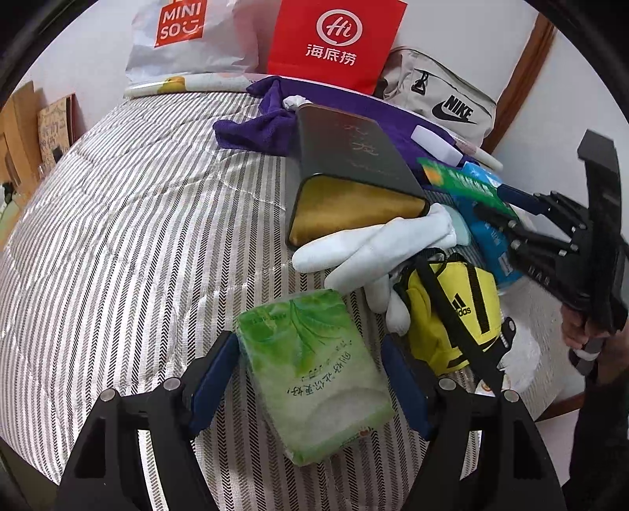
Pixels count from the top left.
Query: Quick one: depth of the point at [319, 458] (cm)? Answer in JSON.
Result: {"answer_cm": 7.8}
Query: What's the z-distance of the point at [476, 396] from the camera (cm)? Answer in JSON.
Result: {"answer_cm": 6.5}
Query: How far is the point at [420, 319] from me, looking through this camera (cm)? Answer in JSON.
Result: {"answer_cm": 12.2}
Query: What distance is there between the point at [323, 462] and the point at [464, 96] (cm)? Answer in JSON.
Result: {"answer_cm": 68.4}
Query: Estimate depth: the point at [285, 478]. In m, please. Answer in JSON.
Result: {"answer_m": 0.086}
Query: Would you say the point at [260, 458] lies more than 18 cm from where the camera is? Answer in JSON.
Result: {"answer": false}
